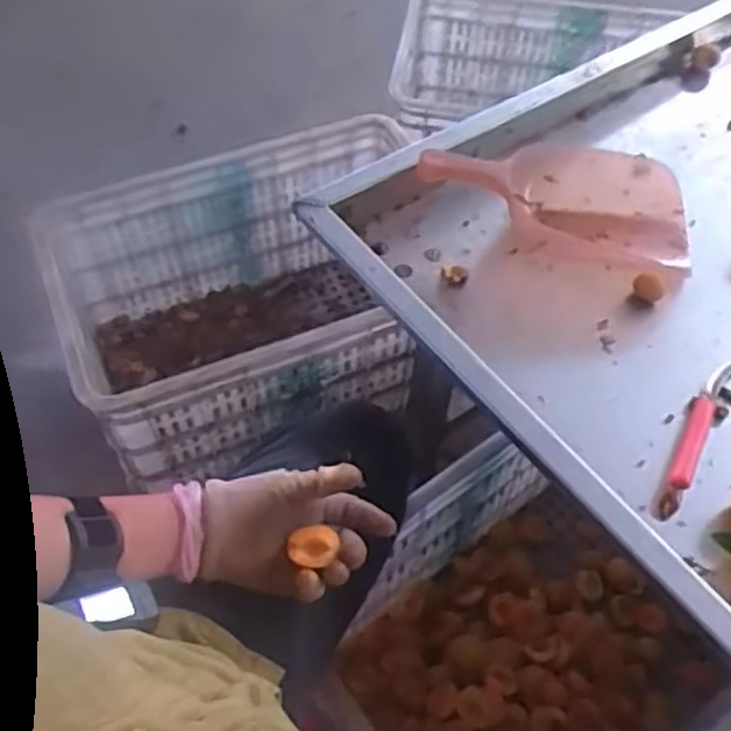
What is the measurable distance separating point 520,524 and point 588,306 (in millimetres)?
393

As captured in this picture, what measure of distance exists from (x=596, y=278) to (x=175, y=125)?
1134 millimetres

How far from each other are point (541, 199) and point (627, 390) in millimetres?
260

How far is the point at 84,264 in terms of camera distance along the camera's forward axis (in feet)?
3.720

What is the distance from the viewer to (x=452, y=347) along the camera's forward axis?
671 mm

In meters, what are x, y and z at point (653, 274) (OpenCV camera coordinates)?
(0.294, -0.093, 0.792)

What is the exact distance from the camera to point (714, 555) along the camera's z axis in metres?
0.646

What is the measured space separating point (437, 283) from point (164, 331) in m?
0.592

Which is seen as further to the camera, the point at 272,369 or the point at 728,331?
the point at 272,369

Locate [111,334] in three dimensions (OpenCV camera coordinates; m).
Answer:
(-0.403, -0.049, 1.230)

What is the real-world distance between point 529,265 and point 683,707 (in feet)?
1.795

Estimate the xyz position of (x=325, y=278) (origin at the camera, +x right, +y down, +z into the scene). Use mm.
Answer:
(-71, -152, 1363)

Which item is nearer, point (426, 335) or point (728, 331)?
point (426, 335)

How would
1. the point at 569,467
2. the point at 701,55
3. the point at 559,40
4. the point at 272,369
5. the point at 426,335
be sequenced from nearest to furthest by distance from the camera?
the point at 569,467 < the point at 426,335 < the point at 272,369 < the point at 701,55 < the point at 559,40

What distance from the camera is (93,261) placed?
3.739 ft

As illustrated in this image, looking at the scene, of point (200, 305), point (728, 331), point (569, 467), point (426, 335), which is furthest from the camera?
point (200, 305)

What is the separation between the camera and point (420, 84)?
61.88 inches

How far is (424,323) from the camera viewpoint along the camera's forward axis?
704 mm

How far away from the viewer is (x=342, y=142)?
3.844 feet

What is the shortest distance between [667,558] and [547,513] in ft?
1.731

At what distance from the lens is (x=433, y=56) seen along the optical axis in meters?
1.527

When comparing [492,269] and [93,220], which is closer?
[492,269]

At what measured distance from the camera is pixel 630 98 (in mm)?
1003
